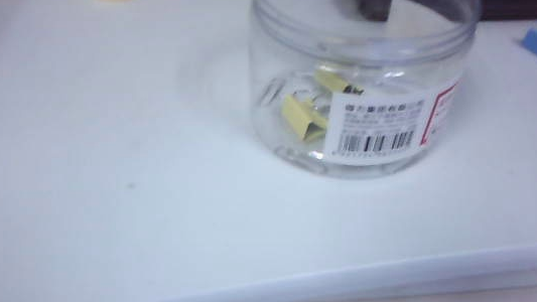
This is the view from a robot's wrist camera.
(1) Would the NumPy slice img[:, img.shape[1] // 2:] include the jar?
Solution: yes
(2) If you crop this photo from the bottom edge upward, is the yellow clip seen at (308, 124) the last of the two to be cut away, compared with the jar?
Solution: no
